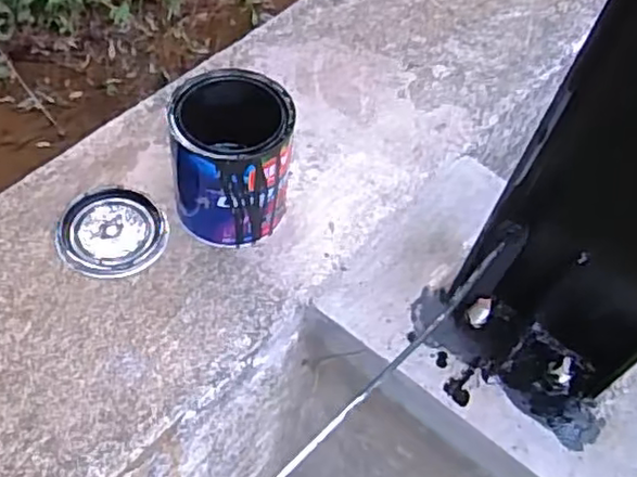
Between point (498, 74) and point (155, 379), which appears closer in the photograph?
point (155, 379)

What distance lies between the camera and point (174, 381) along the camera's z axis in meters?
0.57

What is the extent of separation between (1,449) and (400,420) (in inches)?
13.83

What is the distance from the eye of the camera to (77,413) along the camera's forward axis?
548 mm

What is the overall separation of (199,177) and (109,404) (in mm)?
204

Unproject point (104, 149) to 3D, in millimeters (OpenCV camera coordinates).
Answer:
(-224, -94, 720)

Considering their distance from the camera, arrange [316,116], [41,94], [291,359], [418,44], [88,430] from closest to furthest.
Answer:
[88,430] → [291,359] → [316,116] → [418,44] → [41,94]

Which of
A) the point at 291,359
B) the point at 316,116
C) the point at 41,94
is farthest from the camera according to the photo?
the point at 41,94

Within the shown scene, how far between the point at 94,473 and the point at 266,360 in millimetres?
186

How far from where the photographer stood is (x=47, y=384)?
0.56 m

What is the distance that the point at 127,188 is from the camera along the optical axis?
2.258ft

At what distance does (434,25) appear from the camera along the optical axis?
90.8cm

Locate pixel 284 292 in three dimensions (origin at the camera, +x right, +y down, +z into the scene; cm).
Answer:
(-3.1, 5.0, 63.9)

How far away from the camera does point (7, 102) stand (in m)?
1.68

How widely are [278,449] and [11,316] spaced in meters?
0.43

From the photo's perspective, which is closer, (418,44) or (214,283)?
(214,283)

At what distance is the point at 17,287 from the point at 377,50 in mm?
509

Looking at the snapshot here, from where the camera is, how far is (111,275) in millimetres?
628

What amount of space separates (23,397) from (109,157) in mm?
270

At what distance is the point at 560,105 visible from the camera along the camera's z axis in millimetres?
472

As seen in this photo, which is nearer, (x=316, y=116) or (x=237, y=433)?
(x=237, y=433)

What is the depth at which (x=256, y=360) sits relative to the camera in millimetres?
621

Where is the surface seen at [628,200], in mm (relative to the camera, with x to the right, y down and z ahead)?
(287, -35, 673)
